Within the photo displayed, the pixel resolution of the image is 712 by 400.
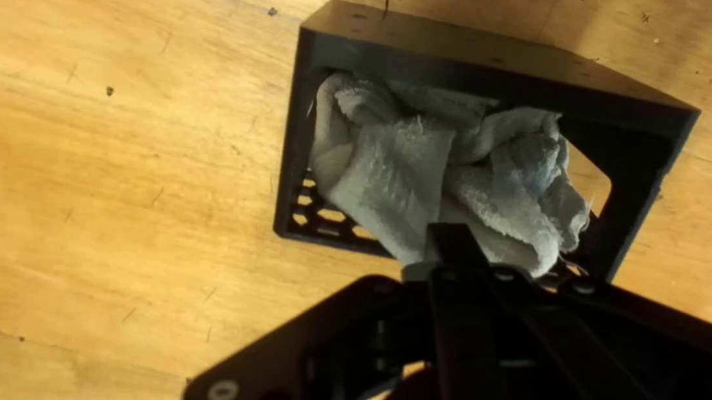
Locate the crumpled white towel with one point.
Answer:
(394, 162)

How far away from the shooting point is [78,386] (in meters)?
0.407

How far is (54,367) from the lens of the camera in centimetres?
39.9

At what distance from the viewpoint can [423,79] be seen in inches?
6.24

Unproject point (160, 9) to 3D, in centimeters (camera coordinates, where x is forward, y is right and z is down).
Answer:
(27.1, -11.1, -10.9)

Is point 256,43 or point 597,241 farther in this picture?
point 256,43

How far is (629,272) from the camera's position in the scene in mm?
338

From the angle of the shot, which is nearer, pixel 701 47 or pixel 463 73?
pixel 463 73

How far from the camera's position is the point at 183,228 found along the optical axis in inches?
13.18

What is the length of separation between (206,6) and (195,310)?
0.721 ft

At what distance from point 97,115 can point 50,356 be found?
0.718 feet

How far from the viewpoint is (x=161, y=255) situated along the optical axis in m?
0.346

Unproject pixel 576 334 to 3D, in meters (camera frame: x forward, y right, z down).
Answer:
(0.091, 0.042, 0.025)

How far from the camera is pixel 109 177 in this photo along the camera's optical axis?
319 millimetres

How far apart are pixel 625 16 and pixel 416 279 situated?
22.8cm

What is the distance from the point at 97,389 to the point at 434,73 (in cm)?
40.4

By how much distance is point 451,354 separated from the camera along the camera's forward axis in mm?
85

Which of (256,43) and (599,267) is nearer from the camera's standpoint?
(599,267)
